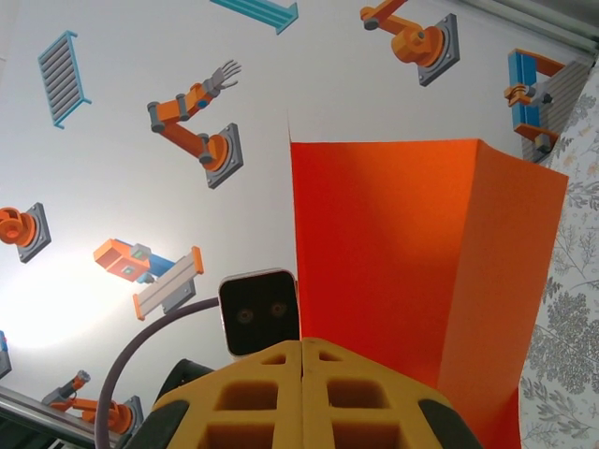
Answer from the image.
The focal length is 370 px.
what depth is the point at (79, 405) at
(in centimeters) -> ~75.6cm
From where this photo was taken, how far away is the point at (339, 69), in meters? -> ~0.645m
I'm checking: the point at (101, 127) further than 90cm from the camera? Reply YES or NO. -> NO
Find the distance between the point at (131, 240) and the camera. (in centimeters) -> ~70.7cm
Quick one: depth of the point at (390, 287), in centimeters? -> ~12.1cm
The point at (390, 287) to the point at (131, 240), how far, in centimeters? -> ~68.5cm
